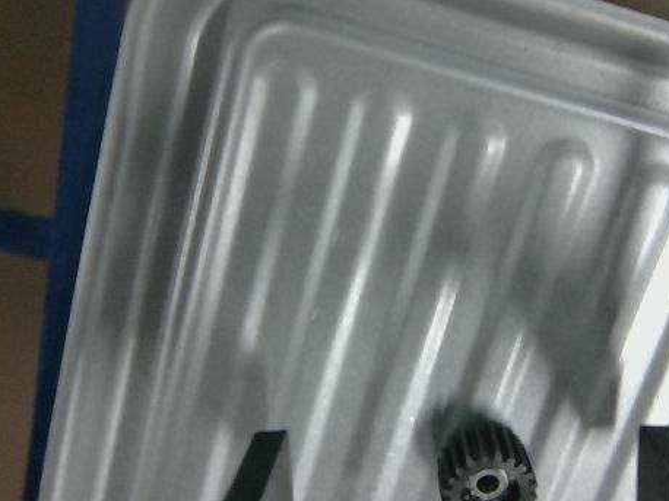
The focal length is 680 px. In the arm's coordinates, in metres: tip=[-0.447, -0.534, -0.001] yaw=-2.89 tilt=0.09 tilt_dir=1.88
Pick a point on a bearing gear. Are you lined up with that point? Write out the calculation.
Bearing gear: at (484, 465)
Where the gripper would land: (461, 457)
Offset right in the picture: about 0.005 m
Offset up in the picture: about 0.006 m
Picture right, in the arm's axes = (cos(yaw), sin(yaw)) = (cos(-2.89), sin(-2.89)) = (-0.969, -0.249)
Picture up, in the arm's axes = (-sin(yaw), cos(yaw)) = (0.249, -0.969)
Move = offset right * picture right + offset up * picture up = 0.005 * (-0.969, -0.249) + 0.006 * (0.249, -0.969) = (-0.003, -0.007) m
Target = tip + move = (-0.447, -0.534) + (-0.003, -0.007) = (-0.450, -0.541) m
Distance to move = sqrt((-0.003)^2 + (-0.007)^2) = 0.008 m
Lined up (within 0.02 m)? 0.008 < 0.02, so yes
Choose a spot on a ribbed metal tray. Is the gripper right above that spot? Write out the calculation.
Ribbed metal tray: at (412, 186)
Where the gripper would land: (461, 457)
Offset right in the picture: about -0.010 m
Offset up in the picture: about 0.066 m
Picture right, in the arm's axes = (cos(yaw), sin(yaw)) = (cos(-2.89), sin(-2.89)) = (-0.969, -0.249)
Picture up, in the arm's axes = (-sin(yaw), cos(yaw)) = (0.249, -0.969)
Move = offset right * picture right + offset up * picture up = -0.010 * (-0.969, -0.249) + 0.066 * (0.249, -0.969) = (0.026, -0.061) m
Target = tip + move = (-0.447, -0.534) + (0.026, -0.061) = (-0.421, -0.595) m
Distance to move = sqrt(0.026^2 + (-0.061)^2) = 0.066 m
Lined up (within 0.02 m)? 0.066 >= 0.02, so no
